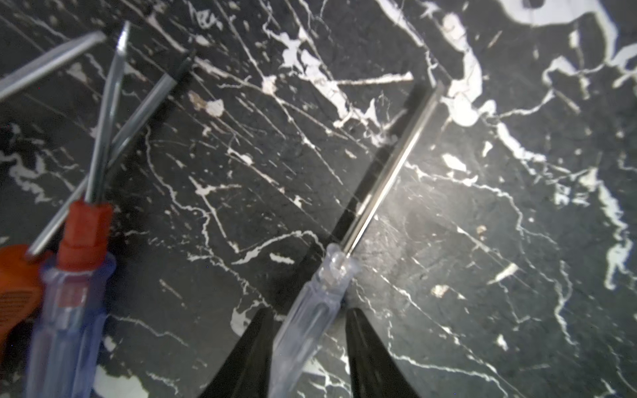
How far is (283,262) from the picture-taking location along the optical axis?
9.9cm

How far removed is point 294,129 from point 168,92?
5.0 centimetres

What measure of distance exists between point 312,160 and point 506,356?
0.132 meters

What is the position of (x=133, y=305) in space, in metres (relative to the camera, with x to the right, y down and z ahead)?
(-0.080, 0.047, 0.100)

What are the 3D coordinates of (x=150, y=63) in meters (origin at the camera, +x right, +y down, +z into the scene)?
(-0.061, -0.047, 0.085)

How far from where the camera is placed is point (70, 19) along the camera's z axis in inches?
3.23

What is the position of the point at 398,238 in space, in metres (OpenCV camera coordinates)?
(0.039, 0.018, 0.099)

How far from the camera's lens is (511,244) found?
0.101 meters

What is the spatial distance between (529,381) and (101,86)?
0.232m

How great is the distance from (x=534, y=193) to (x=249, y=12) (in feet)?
0.452

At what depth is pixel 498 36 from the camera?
0.087m

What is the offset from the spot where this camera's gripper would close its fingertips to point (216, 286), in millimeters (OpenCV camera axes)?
(-43, -12, 5)

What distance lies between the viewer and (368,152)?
0.304ft

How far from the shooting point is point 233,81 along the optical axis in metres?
0.087

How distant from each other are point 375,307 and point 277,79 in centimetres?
10.3

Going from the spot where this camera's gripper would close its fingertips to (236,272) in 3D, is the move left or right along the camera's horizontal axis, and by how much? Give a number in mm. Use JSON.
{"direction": "left", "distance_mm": 34}

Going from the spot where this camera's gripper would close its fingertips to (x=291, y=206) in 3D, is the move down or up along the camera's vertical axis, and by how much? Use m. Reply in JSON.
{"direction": "up", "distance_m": 0.046}

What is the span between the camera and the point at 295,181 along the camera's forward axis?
0.307 feet

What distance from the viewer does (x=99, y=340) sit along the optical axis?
97 millimetres

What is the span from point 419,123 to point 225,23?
8.4cm

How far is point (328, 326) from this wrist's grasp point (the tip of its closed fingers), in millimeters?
15

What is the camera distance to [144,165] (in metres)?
0.091
